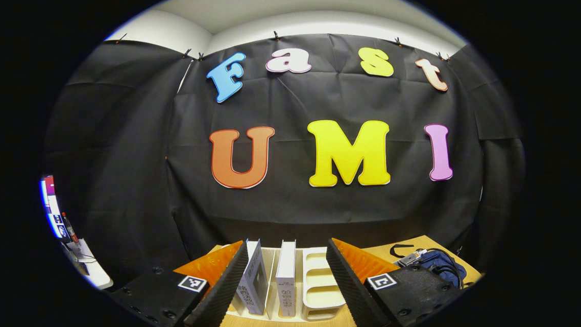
sensor-to-white bookshelf at (319, 286) distance ... 23.9 cm
sensor-to-pixel (185, 168) distance ... 61.3 cm
sensor-to-pixel (319, 108) distance ... 60.7 cm
sensor-to-pixel (221, 127) distance ... 62.5 cm
sensor-to-pixel (228, 191) distance ... 60.8 cm
sensor-to-pixel (419, 150) distance ... 54.0 cm
distance from camera to pixel (192, 179) ... 61.1 cm
distance from the white bookshelf at (319, 286) to pixel (185, 168) ... 70.1 cm
